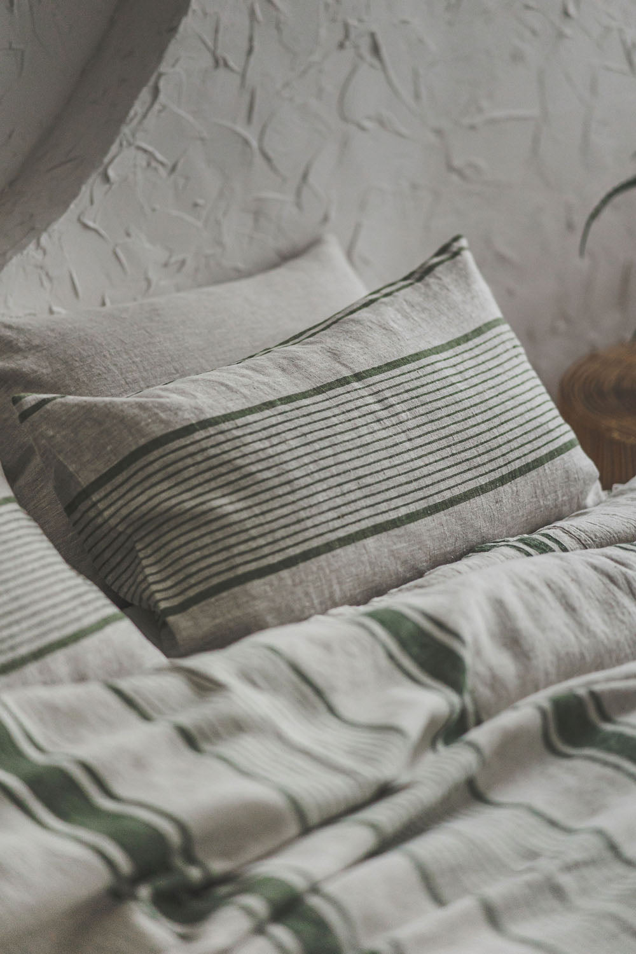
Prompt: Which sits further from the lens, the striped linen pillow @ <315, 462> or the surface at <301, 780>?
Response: The striped linen pillow @ <315, 462>.

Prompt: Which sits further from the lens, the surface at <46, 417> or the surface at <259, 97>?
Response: The surface at <259, 97>.

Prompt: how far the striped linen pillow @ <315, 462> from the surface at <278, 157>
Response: Roughly 2.4 feet.

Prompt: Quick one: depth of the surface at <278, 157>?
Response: Roughly 7.2 feet.

